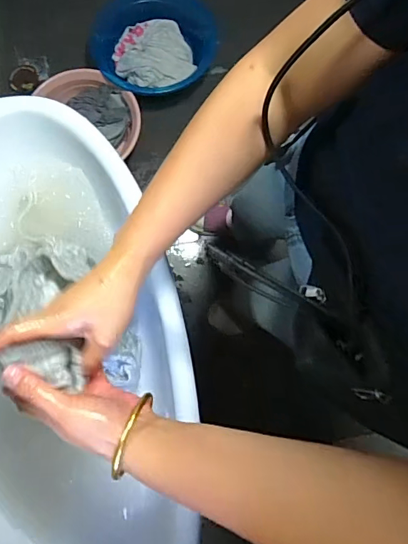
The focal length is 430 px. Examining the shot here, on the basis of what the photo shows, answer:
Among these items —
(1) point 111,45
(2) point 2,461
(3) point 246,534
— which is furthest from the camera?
(1) point 111,45

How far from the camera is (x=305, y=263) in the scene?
51.2 centimetres

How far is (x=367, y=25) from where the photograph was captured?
264mm

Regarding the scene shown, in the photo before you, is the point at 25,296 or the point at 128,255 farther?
the point at 25,296

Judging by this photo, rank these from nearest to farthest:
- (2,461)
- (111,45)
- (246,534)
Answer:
(246,534)
(2,461)
(111,45)

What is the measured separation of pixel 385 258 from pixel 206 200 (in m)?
0.155

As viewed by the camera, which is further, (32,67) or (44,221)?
(32,67)

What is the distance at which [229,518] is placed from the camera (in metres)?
0.390

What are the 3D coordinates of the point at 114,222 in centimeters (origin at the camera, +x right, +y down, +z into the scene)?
(-14.0, -8.1, 66.0)

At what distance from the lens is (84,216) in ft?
2.288

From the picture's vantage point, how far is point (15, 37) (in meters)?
1.432

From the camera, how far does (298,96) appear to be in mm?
340

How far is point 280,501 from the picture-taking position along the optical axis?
14.63 inches

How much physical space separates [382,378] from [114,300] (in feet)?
0.740

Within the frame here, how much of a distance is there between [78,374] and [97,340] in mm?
62

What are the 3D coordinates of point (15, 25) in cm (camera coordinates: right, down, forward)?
(-73.2, -94.2, 139.6)

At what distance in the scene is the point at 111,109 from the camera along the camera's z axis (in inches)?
51.38

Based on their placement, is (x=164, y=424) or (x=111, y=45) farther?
(x=111, y=45)

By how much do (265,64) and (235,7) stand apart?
144.2cm

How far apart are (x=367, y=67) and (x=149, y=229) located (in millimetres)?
221

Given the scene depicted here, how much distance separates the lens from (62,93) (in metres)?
1.288

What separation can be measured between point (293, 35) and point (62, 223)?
0.512 m

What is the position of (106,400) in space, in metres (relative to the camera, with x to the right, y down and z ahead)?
(-0.091, 0.102, 0.420)
